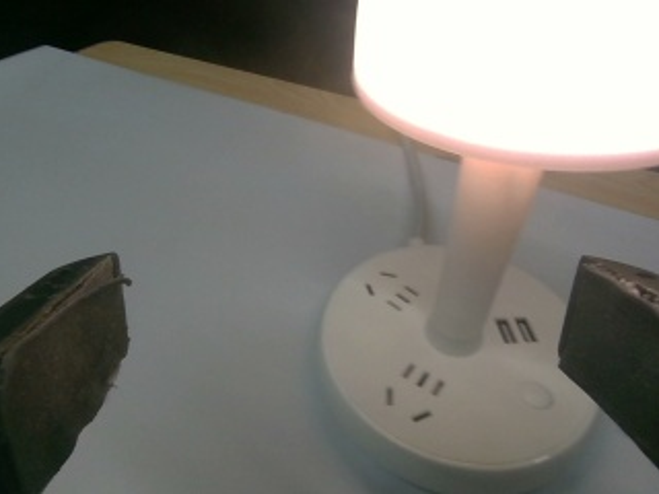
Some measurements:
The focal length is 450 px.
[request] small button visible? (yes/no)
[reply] yes
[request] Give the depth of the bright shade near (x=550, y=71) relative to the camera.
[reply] ~9.7 centimeters
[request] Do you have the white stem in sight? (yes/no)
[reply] yes
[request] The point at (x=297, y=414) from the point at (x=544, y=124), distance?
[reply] ~15.5 centimeters
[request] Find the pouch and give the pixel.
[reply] not found
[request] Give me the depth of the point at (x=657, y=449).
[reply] ~7.3 centimeters
